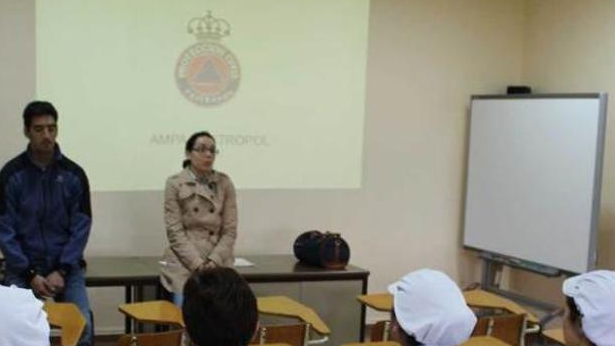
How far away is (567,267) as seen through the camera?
209 inches

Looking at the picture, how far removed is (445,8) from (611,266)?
7.65ft

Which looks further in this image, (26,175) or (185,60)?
(185,60)

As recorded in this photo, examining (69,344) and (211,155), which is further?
(211,155)

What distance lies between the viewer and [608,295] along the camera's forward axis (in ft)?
7.31

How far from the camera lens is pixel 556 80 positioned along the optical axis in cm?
612

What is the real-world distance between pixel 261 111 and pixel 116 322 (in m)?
1.79

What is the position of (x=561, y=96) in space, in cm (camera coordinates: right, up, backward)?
(175, 53, -538)

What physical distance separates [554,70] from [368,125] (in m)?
1.55

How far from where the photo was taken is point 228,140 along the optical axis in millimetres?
5520

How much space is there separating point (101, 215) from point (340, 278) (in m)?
1.67

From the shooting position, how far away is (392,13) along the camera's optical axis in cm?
601

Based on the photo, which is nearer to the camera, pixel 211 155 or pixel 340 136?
pixel 211 155

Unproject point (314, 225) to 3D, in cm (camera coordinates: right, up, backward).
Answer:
(5, -40, -586)

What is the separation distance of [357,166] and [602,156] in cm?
178

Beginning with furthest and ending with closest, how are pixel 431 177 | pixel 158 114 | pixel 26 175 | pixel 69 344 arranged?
pixel 431 177
pixel 158 114
pixel 26 175
pixel 69 344

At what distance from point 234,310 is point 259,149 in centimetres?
375

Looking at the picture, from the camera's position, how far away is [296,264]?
5.10 metres

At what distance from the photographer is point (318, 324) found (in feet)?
12.1

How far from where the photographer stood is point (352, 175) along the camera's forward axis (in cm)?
596

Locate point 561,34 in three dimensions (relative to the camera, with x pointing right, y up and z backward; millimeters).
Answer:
(1981, 1080, -6087)

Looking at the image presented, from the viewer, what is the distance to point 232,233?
186 inches

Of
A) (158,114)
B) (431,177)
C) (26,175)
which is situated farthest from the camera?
(431,177)
